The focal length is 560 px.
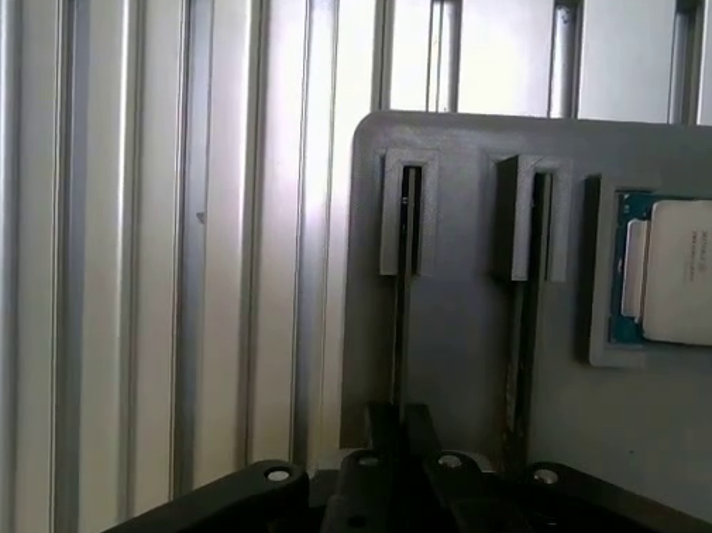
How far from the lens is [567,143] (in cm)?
17.1

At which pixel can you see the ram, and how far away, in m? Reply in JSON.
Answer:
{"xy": [399, 332], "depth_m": 0.168}

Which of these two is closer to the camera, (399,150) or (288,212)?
(399,150)

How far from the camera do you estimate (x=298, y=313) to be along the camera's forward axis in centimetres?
18.5

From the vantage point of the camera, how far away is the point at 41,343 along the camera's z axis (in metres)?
0.185

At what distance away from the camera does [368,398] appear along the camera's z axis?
0.577ft

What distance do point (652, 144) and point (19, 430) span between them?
226 millimetres

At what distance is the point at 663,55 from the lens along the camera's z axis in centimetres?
17.8

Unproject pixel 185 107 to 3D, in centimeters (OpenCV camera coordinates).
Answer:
(-5.7, -5.3, 18.2)

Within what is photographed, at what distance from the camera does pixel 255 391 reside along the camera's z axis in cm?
18.7

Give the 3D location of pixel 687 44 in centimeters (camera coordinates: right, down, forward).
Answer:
(11.0, -7.4, 18.1)

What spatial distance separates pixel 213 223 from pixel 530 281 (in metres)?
0.102

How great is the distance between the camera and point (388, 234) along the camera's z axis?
15.9cm

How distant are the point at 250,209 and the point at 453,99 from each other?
76 mm

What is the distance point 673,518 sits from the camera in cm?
8.7

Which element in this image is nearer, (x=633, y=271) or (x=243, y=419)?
(x=633, y=271)

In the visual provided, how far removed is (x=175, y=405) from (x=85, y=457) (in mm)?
35

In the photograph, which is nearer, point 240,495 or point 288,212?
point 240,495
